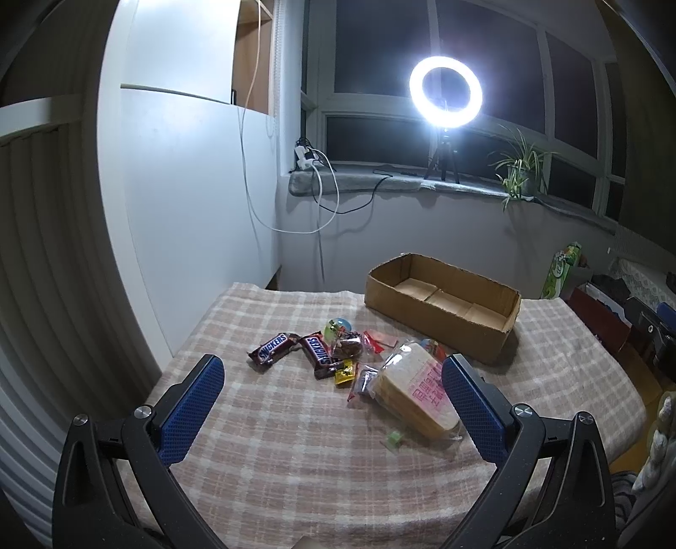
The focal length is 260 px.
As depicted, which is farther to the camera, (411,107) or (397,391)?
(411,107)

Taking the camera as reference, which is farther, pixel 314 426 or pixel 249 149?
pixel 249 149

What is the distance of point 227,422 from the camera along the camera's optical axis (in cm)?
24.9

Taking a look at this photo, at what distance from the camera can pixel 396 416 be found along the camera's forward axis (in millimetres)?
244

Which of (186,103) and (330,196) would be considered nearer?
(186,103)

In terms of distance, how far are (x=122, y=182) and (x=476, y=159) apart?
1.734 m

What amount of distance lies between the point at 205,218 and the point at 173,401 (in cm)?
42.4

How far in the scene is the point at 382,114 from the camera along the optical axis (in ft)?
4.178

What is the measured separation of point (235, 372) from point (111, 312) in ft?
0.638

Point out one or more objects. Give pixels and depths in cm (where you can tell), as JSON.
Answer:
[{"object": "checked tablecloth", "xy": [275, 455], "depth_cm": 21.8}, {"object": "empty cardboard box", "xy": [444, 305]}]

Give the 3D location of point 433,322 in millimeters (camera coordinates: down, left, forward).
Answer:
(64, -153, 371)

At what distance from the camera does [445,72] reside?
616 mm

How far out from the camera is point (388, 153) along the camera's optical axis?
1.423m

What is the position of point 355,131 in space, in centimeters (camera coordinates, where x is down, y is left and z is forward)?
(-89.7, -13.4, 138.0)

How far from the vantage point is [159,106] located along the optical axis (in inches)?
9.22

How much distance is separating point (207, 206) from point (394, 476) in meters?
0.493

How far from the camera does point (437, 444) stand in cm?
22.5

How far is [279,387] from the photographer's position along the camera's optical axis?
0.988 ft
